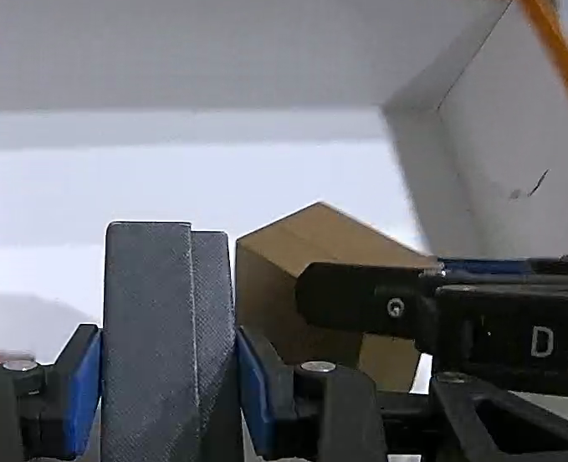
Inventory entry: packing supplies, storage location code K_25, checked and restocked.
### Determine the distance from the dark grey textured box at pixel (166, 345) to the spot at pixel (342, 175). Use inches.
8.0 inches

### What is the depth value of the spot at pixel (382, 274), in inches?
6.3 inches

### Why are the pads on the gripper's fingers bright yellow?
They aren't yellow; they're blue.

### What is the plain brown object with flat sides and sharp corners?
A cardboard box

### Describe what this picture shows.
A black gripper with blue pads is around a dark grey textured block, with a brown cardboard box behind it against pale walls.

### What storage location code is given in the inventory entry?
The storage location code is K_25.

